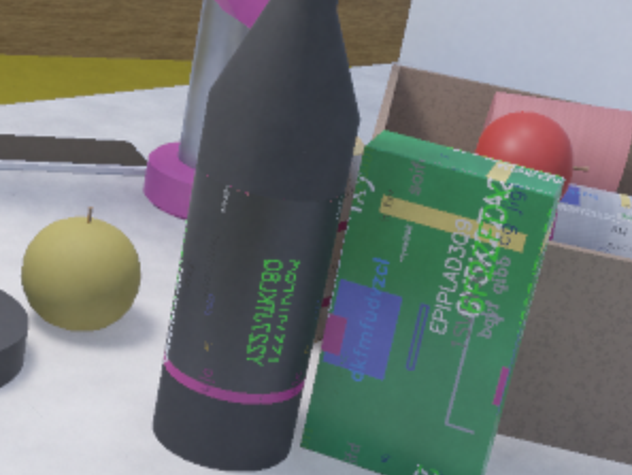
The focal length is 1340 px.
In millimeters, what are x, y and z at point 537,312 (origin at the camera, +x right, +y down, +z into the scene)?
(124, 42, 761)

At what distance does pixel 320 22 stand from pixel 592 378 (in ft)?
0.905

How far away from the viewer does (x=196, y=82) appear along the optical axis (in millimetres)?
1010

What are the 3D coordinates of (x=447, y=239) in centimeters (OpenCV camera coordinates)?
(6.5, 0.1, 66.8)

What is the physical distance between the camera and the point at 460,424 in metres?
0.694

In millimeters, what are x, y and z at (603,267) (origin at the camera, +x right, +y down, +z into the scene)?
(158, 16, 748)

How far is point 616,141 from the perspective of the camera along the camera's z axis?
39.28 inches

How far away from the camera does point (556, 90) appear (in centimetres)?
158.2

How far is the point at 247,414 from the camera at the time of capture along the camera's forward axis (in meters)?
0.677

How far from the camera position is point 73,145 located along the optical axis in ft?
3.630

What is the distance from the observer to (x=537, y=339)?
2.514 ft

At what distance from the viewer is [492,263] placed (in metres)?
0.665

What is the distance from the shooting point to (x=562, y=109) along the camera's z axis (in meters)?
1.014
